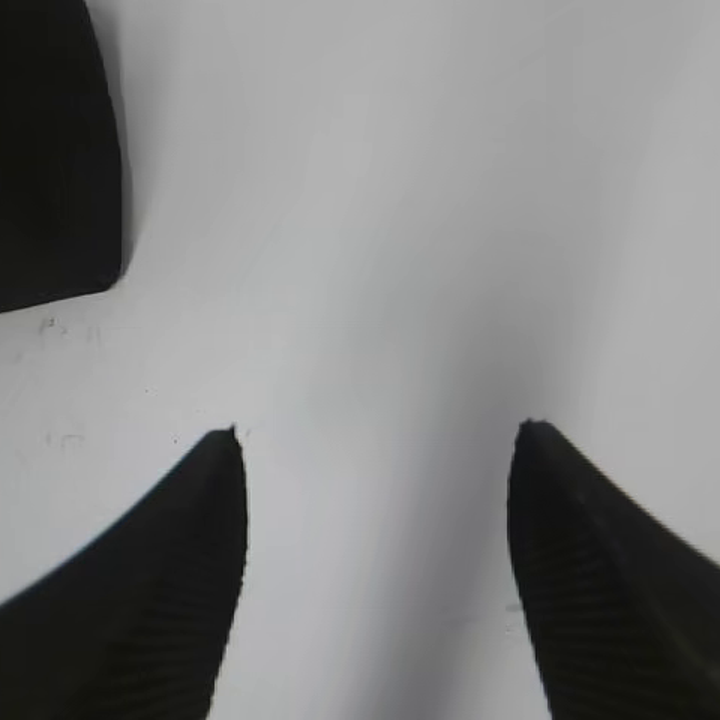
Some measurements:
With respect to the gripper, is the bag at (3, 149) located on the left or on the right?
Left
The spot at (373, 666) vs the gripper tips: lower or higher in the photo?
Lower
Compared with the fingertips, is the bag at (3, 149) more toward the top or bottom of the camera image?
Top
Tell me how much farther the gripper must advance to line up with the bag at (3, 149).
Around 7.8 in
